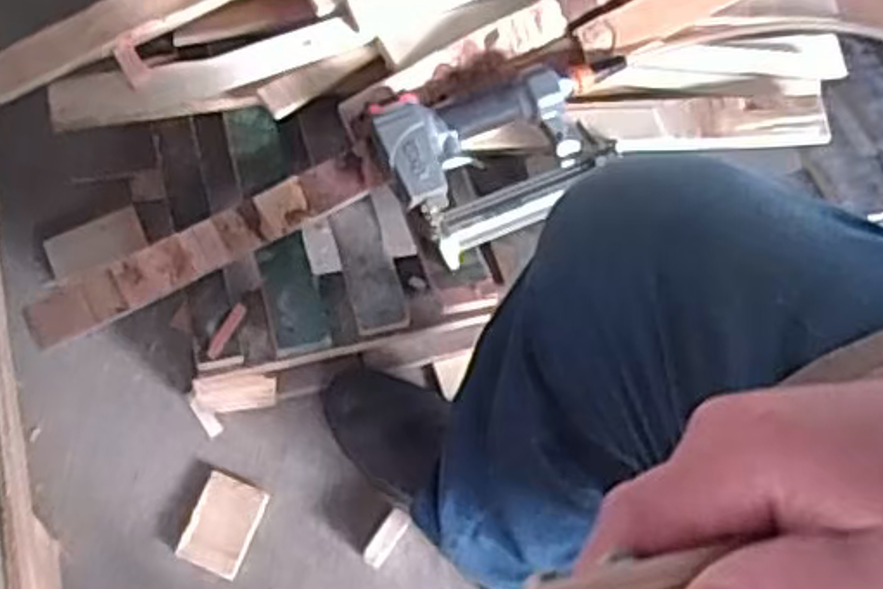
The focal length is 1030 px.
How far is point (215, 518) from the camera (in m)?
0.952
